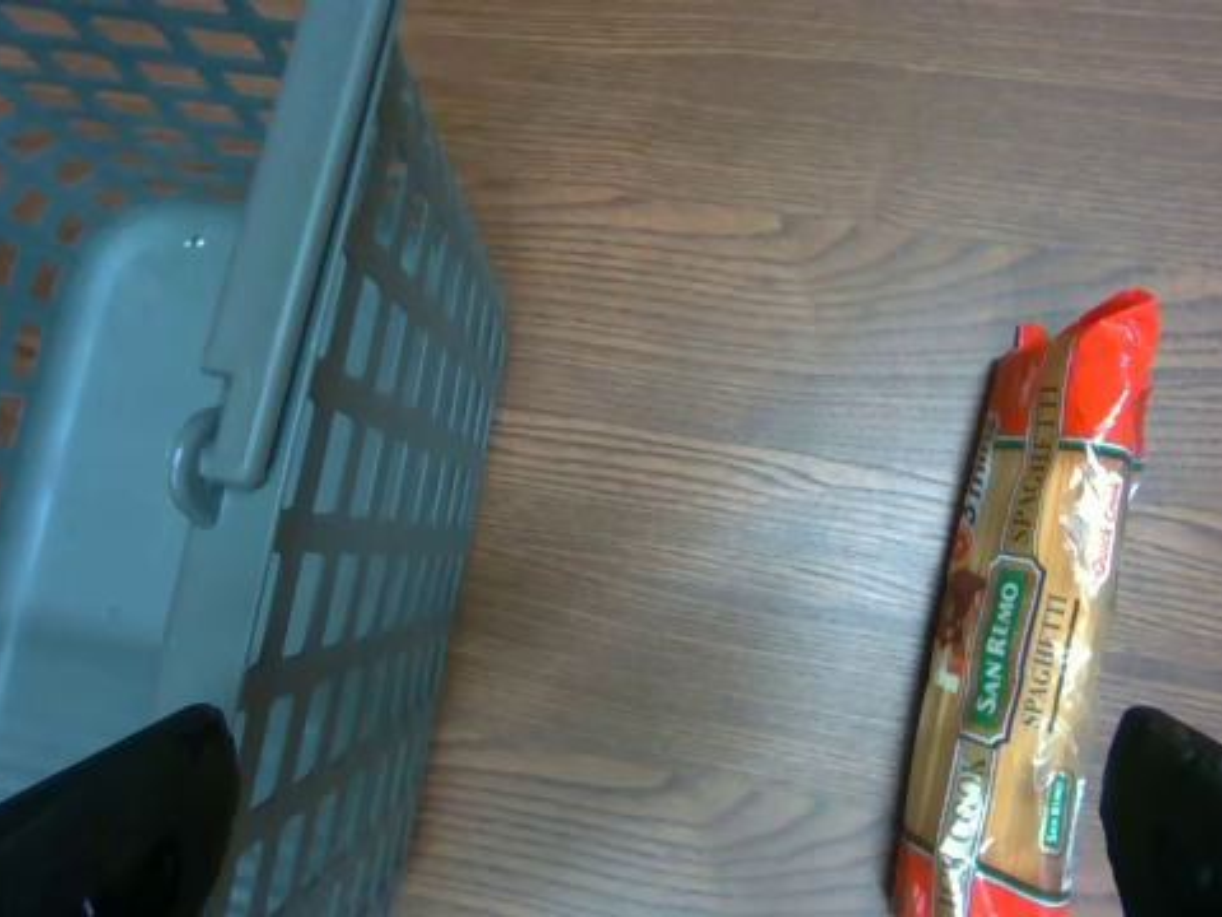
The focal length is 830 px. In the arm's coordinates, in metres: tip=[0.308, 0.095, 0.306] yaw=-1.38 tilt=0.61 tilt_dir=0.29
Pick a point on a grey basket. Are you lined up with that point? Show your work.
Grey basket: at (174, 329)
Going straight down, the gripper lands at: (701, 627)
Offset right in the image ≈ -0.283 m
Offset up in the image ≈ 0.154 m
Image right, in the arm's axes = (cos(yaw), sin(yaw)) = (cos(-1.38), sin(-1.38)) = (0.190, -0.982)
Image up, in the arm's axes = (-sin(yaw), cos(yaw)) = (0.982, 0.190)
Move = offset right · image right + offset up · image up = -0.283 · (0.190, -0.982) + 0.154 · (0.982, 0.190) = (0.097, 0.307) m
Target = tip + move = (0.308, 0.095) + (0.097, 0.307) = (0.405, 0.402) m
Length of the move = √(0.097² + 0.307²) = 0.322 m
Lined up (within 0.02 m)? 0.322 ≥ 0.02, so no
